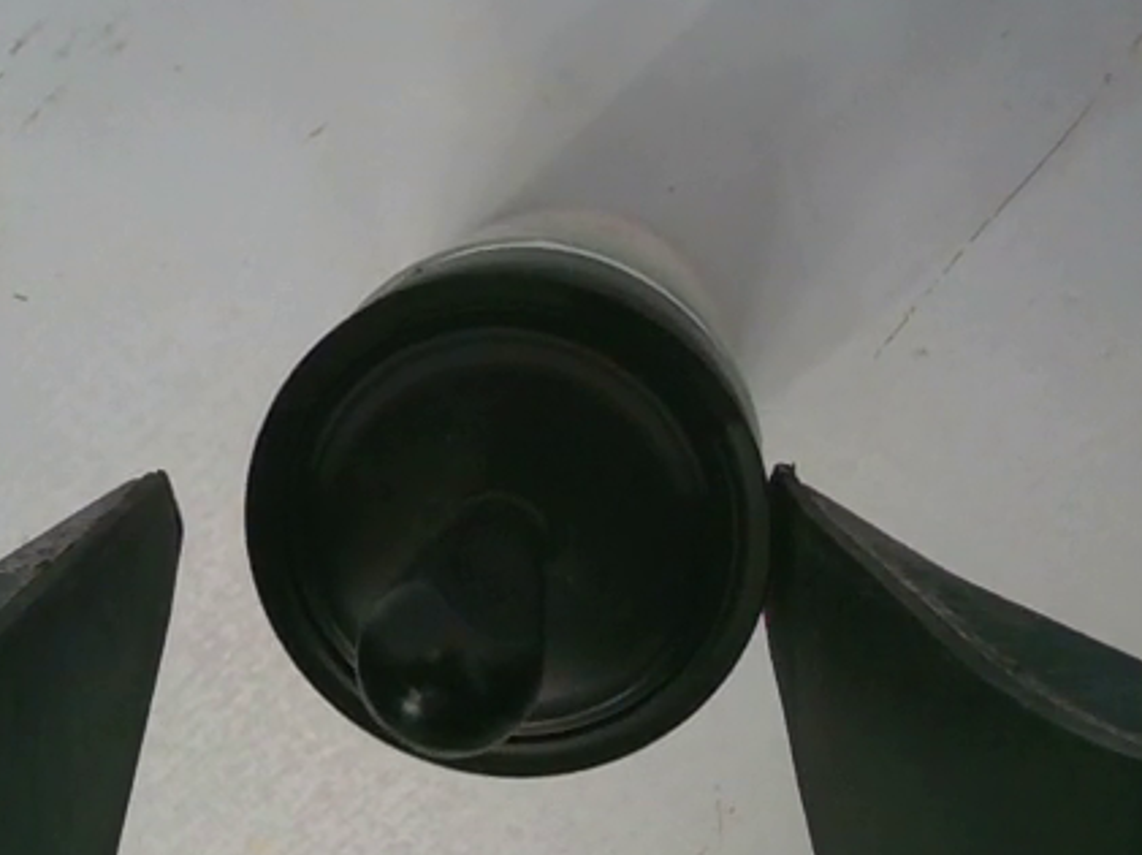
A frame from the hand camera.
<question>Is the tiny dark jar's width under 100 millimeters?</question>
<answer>yep</answer>
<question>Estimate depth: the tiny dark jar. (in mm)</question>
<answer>126 millimeters</answer>
